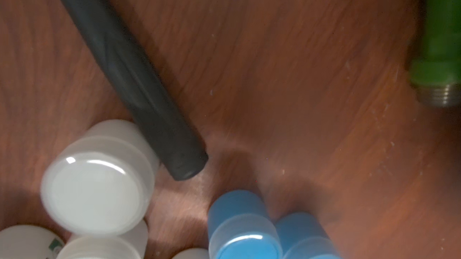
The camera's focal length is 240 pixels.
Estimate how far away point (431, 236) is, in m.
0.182
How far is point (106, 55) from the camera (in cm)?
8.7
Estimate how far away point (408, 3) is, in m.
0.111
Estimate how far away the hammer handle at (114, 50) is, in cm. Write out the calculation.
True size: about 1.6 cm
Endpoints: (97, 62), (135, 37)
Size in the image = sqrt((135 - 97)^2 + (62 - 37)^2) = 45 px
Depth = focal length * true size / size in the image = 240 * 1.6 / 45 = 8.5 cm
